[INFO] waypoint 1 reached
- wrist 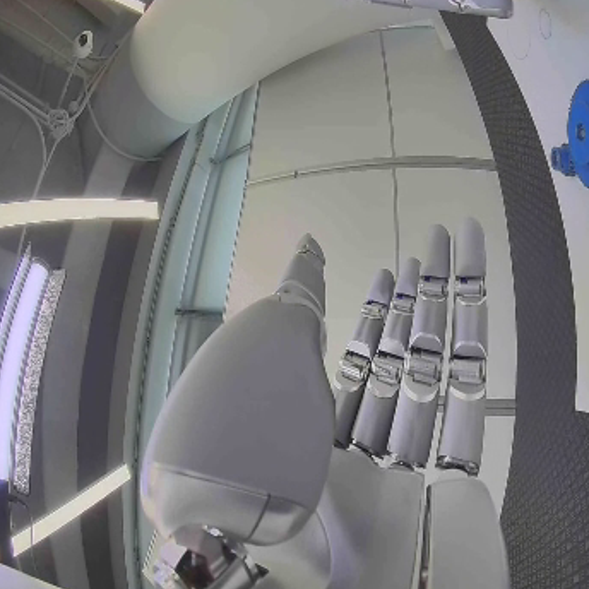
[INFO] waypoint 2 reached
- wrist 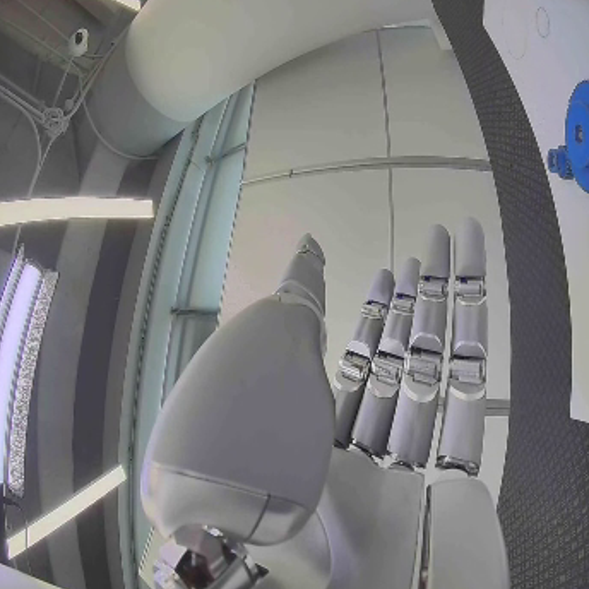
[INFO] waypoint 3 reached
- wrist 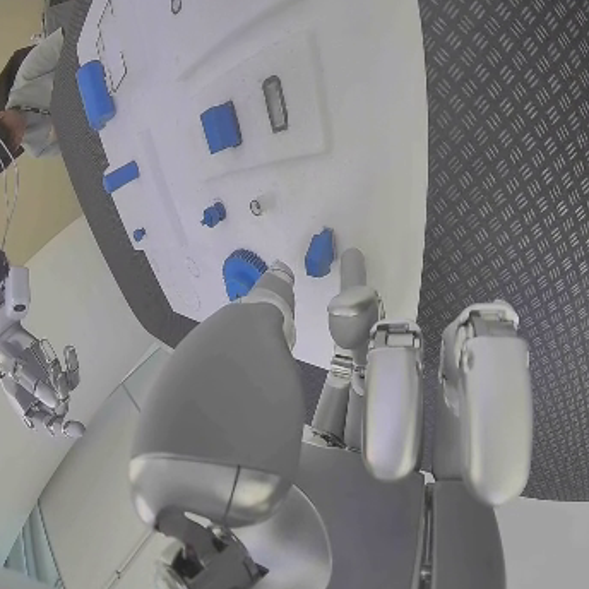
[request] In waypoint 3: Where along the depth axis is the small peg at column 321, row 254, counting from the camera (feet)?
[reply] 0.4
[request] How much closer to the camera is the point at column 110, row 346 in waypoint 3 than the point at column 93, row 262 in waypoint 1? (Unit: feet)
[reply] 0.9
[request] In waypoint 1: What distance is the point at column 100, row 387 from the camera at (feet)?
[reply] 4.8
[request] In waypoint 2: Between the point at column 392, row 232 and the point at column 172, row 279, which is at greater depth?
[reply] point at column 172, row 279
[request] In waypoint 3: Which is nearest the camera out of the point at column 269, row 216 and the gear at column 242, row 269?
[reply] point at column 269, row 216
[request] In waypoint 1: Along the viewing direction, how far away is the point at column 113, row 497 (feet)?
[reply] 4.6
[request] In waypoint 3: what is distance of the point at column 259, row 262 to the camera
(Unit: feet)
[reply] 0.6
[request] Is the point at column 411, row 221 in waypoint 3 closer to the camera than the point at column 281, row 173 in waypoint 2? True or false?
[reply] true
